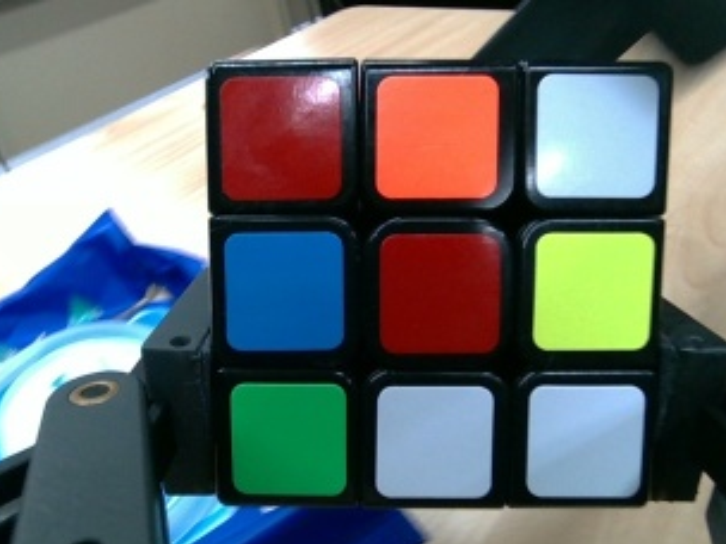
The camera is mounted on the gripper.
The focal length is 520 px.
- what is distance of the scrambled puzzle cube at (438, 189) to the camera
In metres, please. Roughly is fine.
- Estimated at 0.07 m.
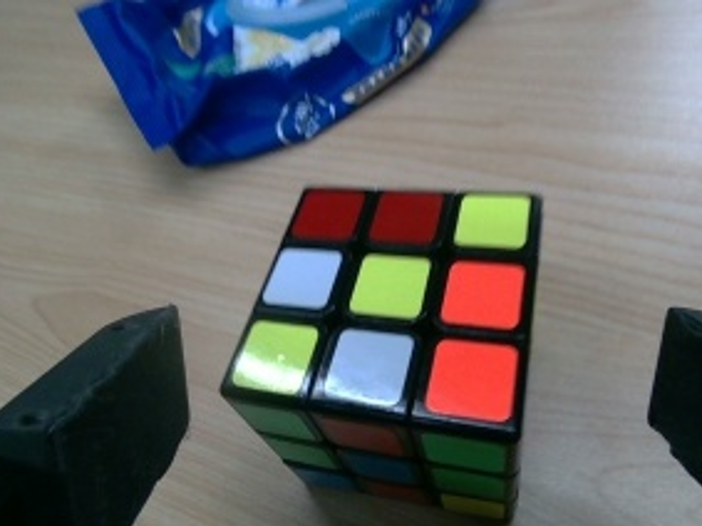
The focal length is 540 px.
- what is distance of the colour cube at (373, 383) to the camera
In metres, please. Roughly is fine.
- Estimated at 0.10 m.
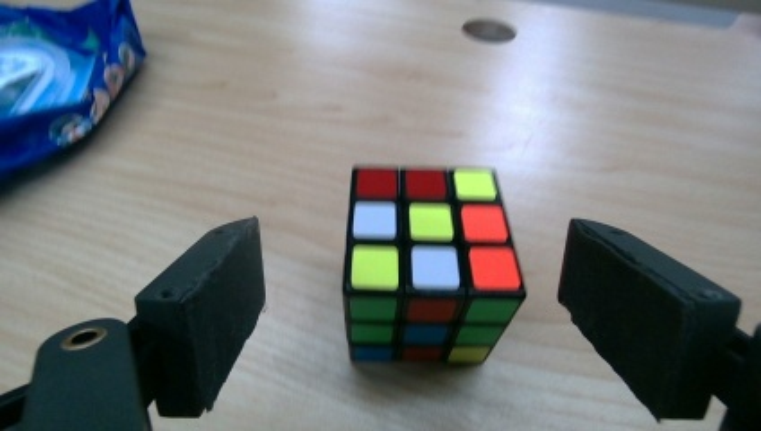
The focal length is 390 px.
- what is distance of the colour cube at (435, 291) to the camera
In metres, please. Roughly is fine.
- Estimated at 0.12 m.
